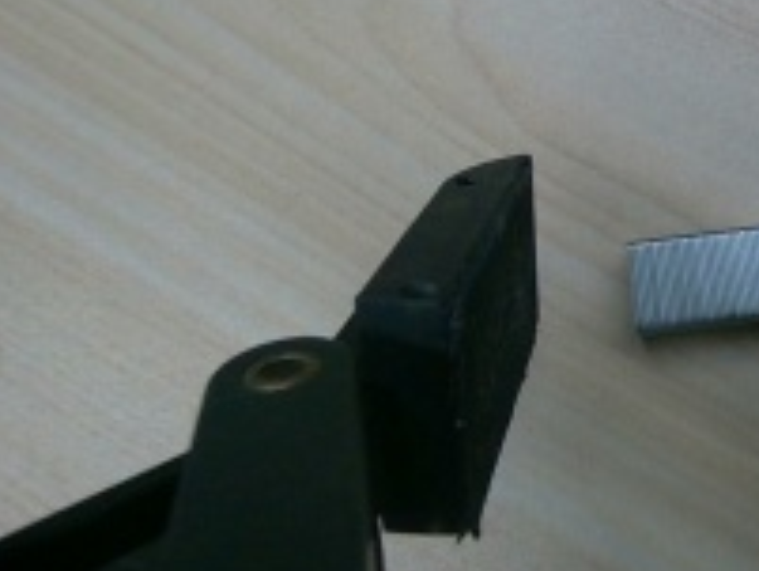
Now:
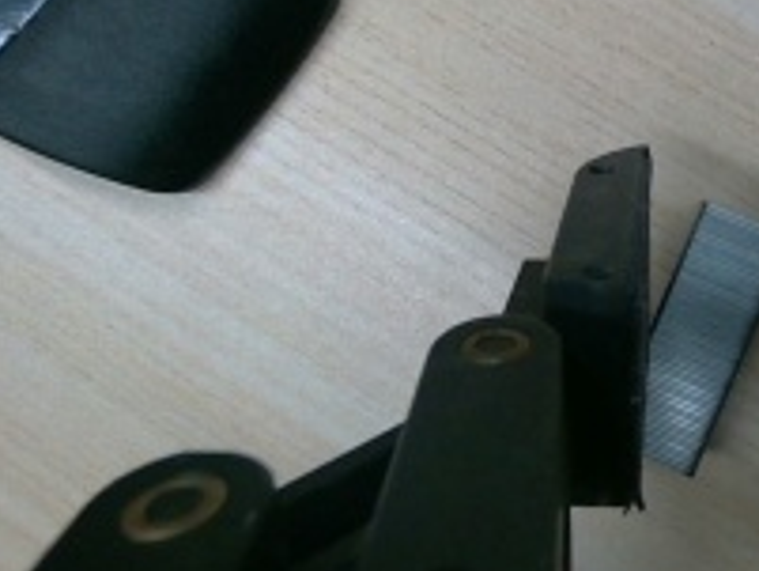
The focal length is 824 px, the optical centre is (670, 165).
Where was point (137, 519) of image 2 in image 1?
on the gripper
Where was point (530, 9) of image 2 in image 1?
[146, 394]
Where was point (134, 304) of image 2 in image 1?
out of view
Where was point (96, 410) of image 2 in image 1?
out of view
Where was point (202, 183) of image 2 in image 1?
out of view
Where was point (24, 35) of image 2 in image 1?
out of view
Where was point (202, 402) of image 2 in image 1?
out of view
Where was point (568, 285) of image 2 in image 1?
on the gripper
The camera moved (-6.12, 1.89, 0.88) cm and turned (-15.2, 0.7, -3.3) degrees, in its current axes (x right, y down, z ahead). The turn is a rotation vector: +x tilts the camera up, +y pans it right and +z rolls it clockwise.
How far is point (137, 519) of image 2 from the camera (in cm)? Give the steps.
Match in image 1: it moves with the camera, so can't triangulate
Depth ≈ 5.4 cm
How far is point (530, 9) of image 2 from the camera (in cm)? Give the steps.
Match in image 1: (146, 394)
Lens distortion: small
Corrected for the turn = (146, 394) rotated by (15.2, -0.7, 3.3) degrees = (143, 141)
Disparity in x = 143 − 530 = -387 px
Pixels from centre = 143 − 670 = -527 px
Depth = (focal length × move right − pixels from centre × move ahead) ÷ disparity = (824 × (-6.12) − (-527) × 0.88) ÷ (-387) = (-5042.88 − (-463.76)) ÷ (-387) = -4579.12 ÷ (-387) = 11.8 cm
